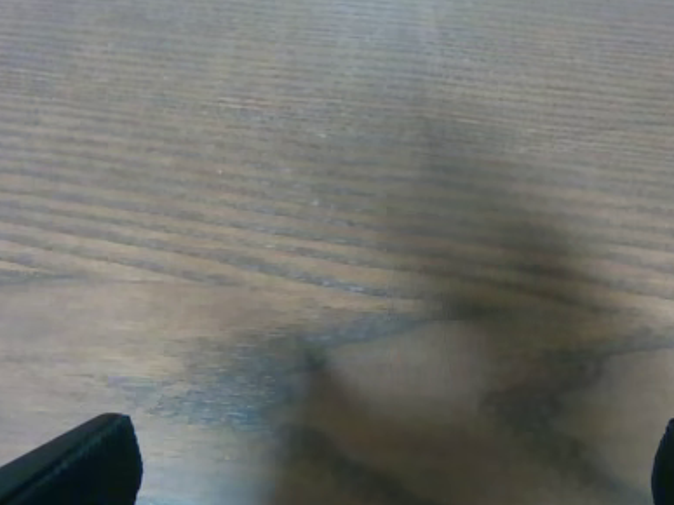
Seen from the camera, the point at (249, 94) lies at a depth of 239 mm.
In camera coordinates, the point at (162, 401) has a depth of 189 mm.
A string stretched from the point at (249, 94) to the point at (626, 192) would measure 157 mm.
The point at (340, 188) sits 217 mm from the camera.
From the viewpoint of this photo, the point at (0, 350) is 200 mm away.
The Euclidean distance from the point at (0, 350) to the point at (342, 180) measures 131 mm.
